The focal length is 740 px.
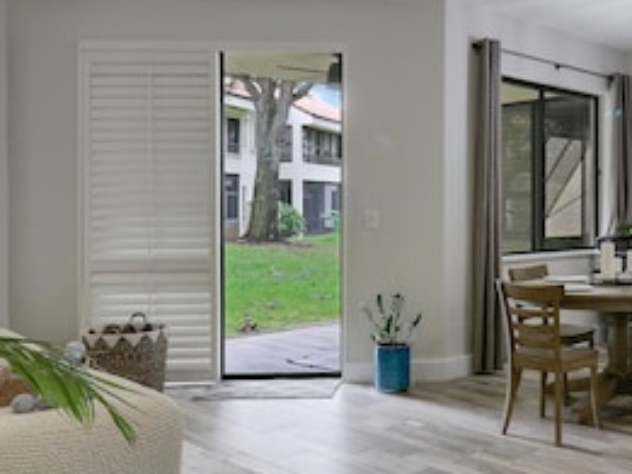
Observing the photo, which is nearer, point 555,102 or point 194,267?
point 194,267

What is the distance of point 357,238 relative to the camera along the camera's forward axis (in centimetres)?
540

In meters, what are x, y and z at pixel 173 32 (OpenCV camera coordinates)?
(-0.96, -1.45, 5.57)

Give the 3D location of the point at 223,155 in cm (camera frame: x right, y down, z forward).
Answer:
(-61, -58, 553)

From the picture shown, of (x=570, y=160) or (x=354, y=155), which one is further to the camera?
(x=570, y=160)

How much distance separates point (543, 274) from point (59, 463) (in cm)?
323

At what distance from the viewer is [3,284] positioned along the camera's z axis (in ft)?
18.6

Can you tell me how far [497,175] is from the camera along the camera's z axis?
551 centimetres

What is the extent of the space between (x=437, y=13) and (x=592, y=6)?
1.19 meters

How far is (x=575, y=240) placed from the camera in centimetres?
666

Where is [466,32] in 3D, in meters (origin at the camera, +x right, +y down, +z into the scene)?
(1.14, -1.54, 5.48)

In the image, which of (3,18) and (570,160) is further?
(570,160)

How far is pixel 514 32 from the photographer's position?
5838 mm

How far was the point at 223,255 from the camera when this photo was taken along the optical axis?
18.2ft

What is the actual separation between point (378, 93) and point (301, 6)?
0.84 meters

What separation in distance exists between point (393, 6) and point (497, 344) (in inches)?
104

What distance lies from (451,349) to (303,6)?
2.72 m

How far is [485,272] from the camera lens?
547 centimetres

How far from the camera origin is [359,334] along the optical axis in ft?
17.8

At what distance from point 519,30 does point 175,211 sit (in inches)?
119

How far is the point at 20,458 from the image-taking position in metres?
2.92
